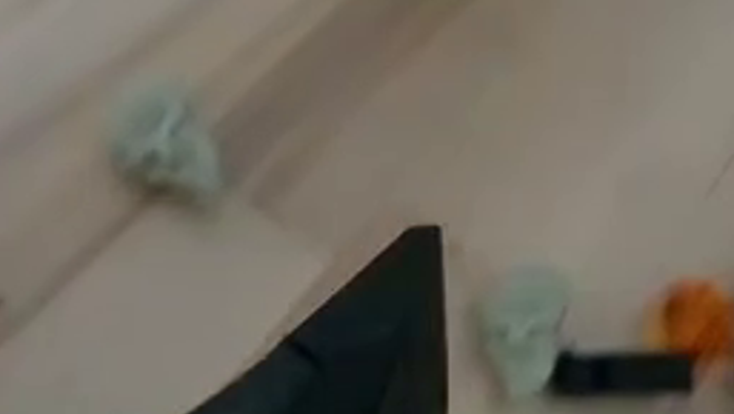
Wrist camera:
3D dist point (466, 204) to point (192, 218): 6.9 cm.
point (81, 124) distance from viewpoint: 24.6 cm.
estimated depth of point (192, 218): 24.0 cm.
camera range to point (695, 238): 25.5 cm.
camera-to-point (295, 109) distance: 25.4 cm.
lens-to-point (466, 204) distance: 25.1 cm.
